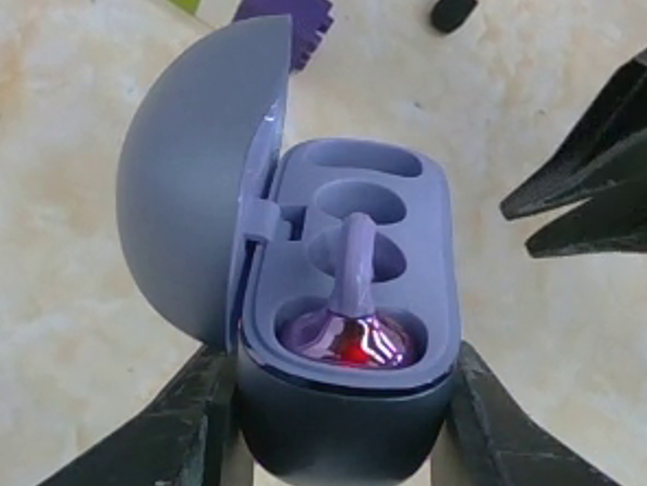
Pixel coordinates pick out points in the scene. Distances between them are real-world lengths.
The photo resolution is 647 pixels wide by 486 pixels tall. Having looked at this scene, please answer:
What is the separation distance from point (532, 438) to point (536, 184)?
0.933 feet

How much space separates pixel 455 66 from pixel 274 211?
44.1 cm

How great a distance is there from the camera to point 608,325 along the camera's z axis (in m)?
0.502

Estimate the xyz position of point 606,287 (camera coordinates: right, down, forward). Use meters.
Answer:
(0.155, 0.024, 0.513)

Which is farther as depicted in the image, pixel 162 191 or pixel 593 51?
pixel 593 51

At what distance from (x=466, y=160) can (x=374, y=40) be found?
0.086m

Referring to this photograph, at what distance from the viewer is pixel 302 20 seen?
474mm

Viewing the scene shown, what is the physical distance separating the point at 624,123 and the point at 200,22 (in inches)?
9.24

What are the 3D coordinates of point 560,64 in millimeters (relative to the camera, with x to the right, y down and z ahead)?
(147, -110, 581)

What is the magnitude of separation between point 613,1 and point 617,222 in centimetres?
32.2

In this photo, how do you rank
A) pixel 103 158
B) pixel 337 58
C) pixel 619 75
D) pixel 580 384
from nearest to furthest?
pixel 619 75, pixel 103 158, pixel 580 384, pixel 337 58

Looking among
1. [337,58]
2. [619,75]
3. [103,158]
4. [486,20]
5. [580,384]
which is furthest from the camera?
[486,20]

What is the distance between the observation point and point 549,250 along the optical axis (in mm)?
384

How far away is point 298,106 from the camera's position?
49.0 cm

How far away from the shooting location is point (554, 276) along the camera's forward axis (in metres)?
0.503

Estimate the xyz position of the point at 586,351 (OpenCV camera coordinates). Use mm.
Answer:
(137, 56, 488)

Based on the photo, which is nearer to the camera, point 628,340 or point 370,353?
point 370,353

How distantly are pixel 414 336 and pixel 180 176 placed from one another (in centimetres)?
3.4

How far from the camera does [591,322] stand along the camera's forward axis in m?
0.498

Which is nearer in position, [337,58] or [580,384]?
[580,384]

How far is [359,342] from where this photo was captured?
0.109 meters

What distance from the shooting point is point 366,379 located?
10.6cm

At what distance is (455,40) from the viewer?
556 millimetres
